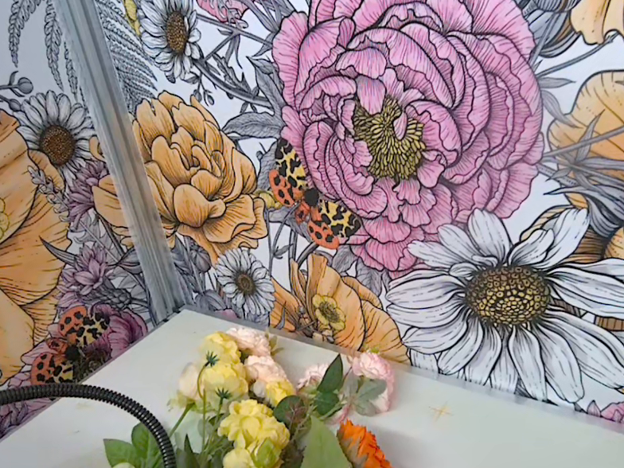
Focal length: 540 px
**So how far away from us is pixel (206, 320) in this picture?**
90.2 centimeters

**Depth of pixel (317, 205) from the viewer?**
75.9 centimeters

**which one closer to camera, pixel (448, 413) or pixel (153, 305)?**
pixel (448, 413)

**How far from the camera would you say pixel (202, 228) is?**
91.9 centimeters

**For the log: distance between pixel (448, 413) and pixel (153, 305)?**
60.1 centimeters

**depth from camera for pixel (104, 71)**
88.9 centimeters

